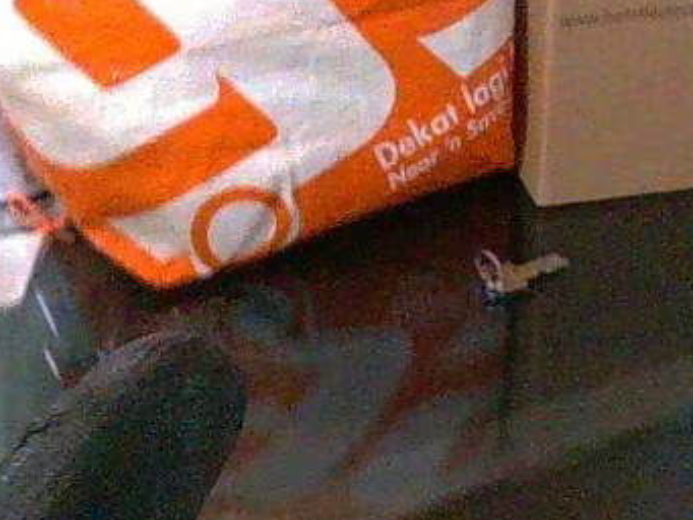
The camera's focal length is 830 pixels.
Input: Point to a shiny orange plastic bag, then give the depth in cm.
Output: (x=236, y=19), 43.1 cm
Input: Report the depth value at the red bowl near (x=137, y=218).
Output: I don't see a red bowl.
